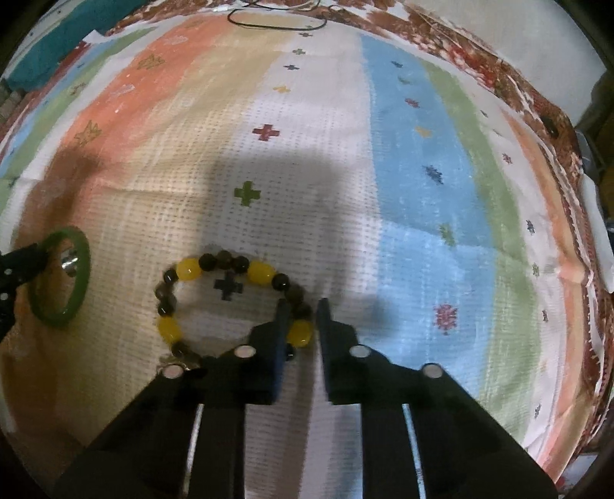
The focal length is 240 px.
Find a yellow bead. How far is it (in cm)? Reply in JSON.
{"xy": [300, 332], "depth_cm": 11.4}
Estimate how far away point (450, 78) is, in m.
0.291
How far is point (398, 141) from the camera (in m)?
0.179
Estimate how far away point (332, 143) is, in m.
0.163
